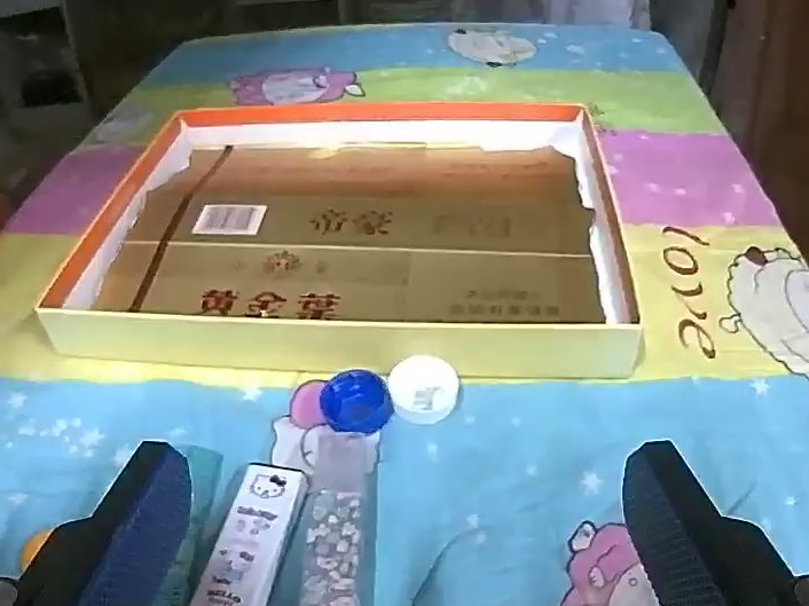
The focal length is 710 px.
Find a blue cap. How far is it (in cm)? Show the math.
Location: (358, 401)
Edge pixels: (320, 401), (391, 401)
Apparent size = 391 − 320 = 71 px
Physical size ≈ 3.1 cm
Depth = focal length × physical size / apparent size = 710 × 3.1 / 71 = 31.0 cm
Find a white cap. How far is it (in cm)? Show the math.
Location: (422, 386)
Edge pixels: (389, 390), (458, 390)
Apparent size = 458 − 389 = 69 px
Physical size ≈ 3.0 cm
Depth = focal length × physical size / apparent size = 710 × 3.0 / 69 = 30.9 cm
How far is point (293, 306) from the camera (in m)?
0.37
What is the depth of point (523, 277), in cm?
37.4
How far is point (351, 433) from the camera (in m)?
0.30
